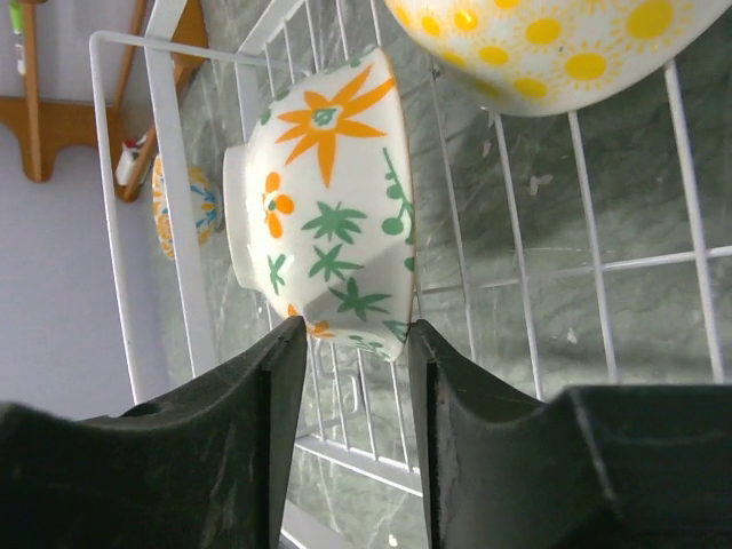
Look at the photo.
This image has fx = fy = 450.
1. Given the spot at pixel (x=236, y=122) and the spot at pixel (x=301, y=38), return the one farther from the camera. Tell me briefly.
The spot at pixel (x=236, y=122).
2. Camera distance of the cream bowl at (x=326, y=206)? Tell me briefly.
The depth is 0.13 m.
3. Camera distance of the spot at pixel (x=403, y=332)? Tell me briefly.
Roughly 0.14 m.
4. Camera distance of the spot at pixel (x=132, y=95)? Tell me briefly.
Depth: 0.78 m.
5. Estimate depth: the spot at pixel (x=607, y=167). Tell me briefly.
0.17 m.
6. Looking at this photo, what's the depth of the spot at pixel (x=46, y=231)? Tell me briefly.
Maybe 0.81 m.
